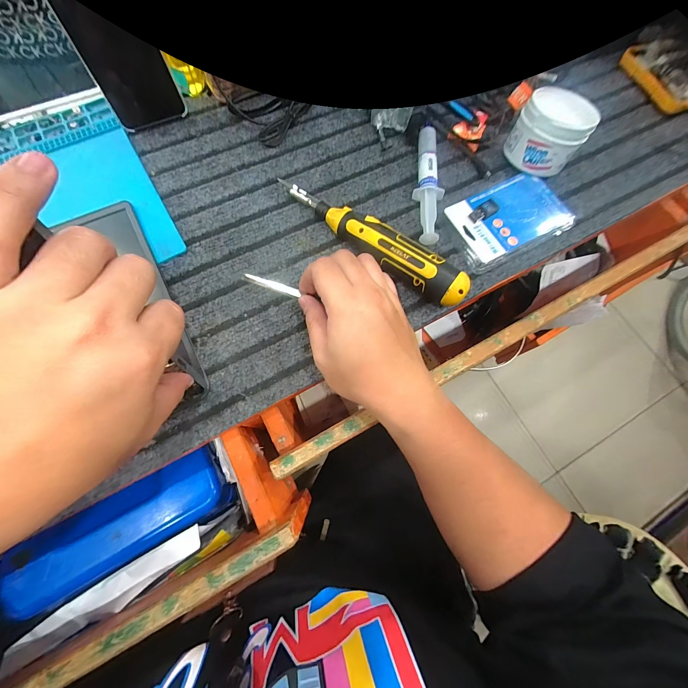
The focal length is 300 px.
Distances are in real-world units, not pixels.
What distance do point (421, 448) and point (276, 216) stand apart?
0.285m

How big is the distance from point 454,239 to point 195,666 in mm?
458

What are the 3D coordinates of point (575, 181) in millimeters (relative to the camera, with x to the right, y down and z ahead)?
(285, -201, 373)

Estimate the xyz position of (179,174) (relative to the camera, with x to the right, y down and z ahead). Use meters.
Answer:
(-0.192, -0.197, 0.351)

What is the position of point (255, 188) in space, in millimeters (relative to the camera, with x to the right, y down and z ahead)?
(-103, -180, 351)

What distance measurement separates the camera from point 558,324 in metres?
0.789

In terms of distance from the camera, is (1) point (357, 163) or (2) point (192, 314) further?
(1) point (357, 163)

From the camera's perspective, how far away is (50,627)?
0.276 meters

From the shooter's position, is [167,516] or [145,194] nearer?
[167,516]

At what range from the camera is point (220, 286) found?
313 mm

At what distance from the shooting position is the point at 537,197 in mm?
346

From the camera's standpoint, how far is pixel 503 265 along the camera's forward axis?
0.330 m

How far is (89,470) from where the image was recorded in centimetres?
13.9

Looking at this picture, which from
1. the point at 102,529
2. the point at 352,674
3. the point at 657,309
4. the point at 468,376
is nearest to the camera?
the point at 352,674

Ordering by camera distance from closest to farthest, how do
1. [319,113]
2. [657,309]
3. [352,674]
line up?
[352,674], [319,113], [657,309]

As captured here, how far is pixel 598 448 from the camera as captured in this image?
3.558ft

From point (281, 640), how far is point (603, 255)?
62.5cm

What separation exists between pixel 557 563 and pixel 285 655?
0.219 meters

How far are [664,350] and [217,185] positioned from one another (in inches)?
63.27

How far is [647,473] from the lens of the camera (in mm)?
996

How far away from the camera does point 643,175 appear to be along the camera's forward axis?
0.379 m

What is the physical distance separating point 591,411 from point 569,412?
78mm

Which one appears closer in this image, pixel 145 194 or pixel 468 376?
pixel 145 194
